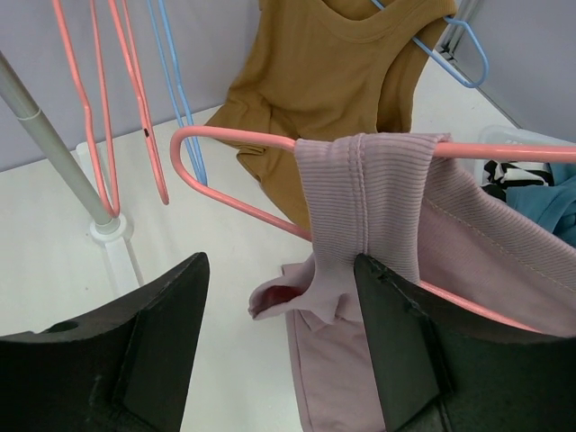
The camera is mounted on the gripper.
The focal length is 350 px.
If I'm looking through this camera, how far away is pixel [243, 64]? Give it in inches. It's roughly 26.0 in from the lens.
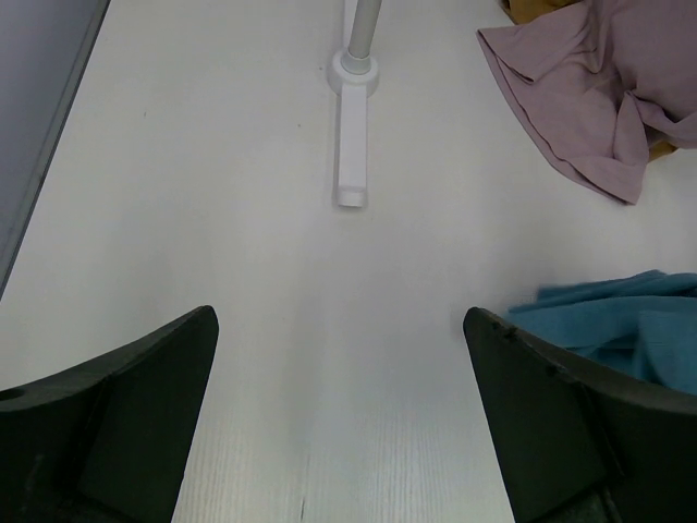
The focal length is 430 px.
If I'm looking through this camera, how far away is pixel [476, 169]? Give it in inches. It's roughly 19.2 in from the lens.
